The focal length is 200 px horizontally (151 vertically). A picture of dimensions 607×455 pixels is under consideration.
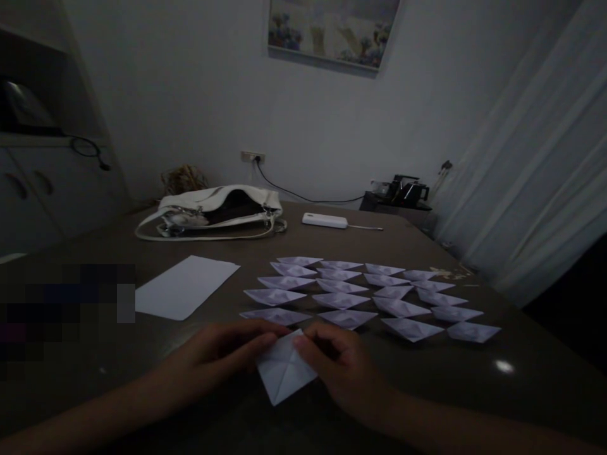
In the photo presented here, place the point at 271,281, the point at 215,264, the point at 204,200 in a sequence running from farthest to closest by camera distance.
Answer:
the point at 204,200, the point at 215,264, the point at 271,281

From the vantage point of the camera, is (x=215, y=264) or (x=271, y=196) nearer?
(x=215, y=264)

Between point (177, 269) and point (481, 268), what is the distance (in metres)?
1.319

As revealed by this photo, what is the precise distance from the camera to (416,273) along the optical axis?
1.350ft

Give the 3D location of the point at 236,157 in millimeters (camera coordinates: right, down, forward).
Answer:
(-422, -602, 1359)

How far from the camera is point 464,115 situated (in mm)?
1218

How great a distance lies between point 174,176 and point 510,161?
187.8 cm

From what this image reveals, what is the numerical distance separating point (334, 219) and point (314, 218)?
6.8cm

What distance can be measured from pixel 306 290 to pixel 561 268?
1056 millimetres

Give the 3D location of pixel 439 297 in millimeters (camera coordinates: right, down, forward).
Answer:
(249, 170, 343)

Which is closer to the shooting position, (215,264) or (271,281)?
(271,281)

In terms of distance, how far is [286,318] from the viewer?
0.279 m

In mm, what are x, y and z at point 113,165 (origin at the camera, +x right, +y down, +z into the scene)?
(-953, -421, 1134)

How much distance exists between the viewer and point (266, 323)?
21.3 centimetres

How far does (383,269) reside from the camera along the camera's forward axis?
41.1 cm

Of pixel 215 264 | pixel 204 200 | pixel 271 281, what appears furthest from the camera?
pixel 204 200

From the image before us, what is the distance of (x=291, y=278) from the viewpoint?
0.356 m

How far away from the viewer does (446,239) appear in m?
1.300

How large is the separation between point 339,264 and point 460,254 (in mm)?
1157

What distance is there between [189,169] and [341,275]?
128.0 cm

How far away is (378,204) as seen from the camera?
1.250 meters

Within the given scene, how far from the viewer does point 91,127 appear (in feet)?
3.338
